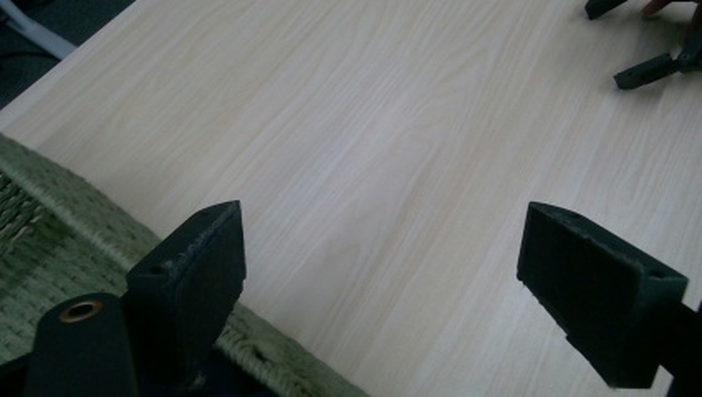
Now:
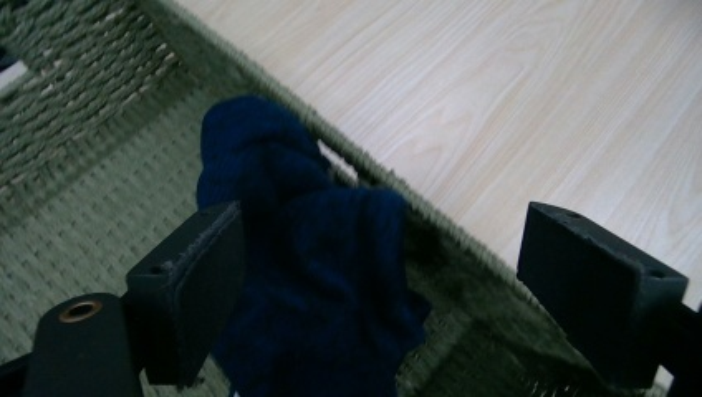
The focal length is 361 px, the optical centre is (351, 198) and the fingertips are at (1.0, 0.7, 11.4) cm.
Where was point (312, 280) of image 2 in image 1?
out of view
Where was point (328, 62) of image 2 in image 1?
[235, 163]
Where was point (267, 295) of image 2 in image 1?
out of view
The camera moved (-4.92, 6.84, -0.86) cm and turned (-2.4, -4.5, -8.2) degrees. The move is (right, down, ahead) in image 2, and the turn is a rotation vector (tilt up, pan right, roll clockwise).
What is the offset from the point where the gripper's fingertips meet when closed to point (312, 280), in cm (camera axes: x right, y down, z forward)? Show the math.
Same point in image 1: out of view, so can't triangulate
Depth by eye ≈ 14.3 cm
Right of the camera = (x - centre x) · depth / focal length = (312 - 351) · 14.3 / 361 = -1.5 cm
Down from the camera = (y - centre y) · depth / focal length = (280 - 198) · 14.3 / 361 = 3.2 cm
Offset = (right, down, depth) - fingertips = (-1.5, 3.2, 14.3) - (1.0, 0.7, 11.4) = (-2.5, 2.5, 2.9) cm
Is that point where the fingertips would close? no
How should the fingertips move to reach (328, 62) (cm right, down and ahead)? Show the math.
Same point in image 1: (235, 163)
Lens distortion: small
With the camera's turn undone = (235, 163) rotated by (2.4, 4.5, 8.2) degrees = (272, 135)
Parallax in y = 135 - 62 = 73 px
Pixels from centre = 135 - 198 = -63 px
Depth = (focal length · move down - pixels from centre · move ahead) / parallax = (361 · 6.84 - (-63) · (-0.86)) / 73 = (2469.24 - 54.18) / 73 = 2415.06 / 73 = 33.1 cm
Right of the camera ≈ -2.1 cm
Down from the camera ≈ -12.7 cm
Offset = (right, down, depth) - fingertips = (-2.1, -12.7, 33.1) - (1.0, 0.7, 11.4) = (-3.1, -13.4, 21.7) cm
Is that point where the fingertips would close? no
